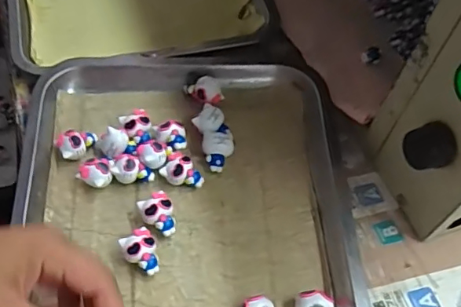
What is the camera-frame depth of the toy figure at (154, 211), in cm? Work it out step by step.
Opposite edges: (151, 194), (172, 235)
True size across the view ≈ 3.6 cm
Apparent size = √((172 - 151)² + (235 - 194)²) = 46 px
Focal length ≈ 510 px
Distance from the camera = focal length · true size / apparent size = 510 · 3.6 / 46 = 39.9 cm
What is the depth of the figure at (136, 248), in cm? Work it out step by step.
Opposite edges: (132, 232), (157, 272)
True size across the view ≈ 3.7 cm
Apparent size = √((157 - 132)² + (272 - 232)²) = 47 px
Distance from the camera = focal length · true size / apparent size = 510 · 3.7 / 47 = 40.1 cm
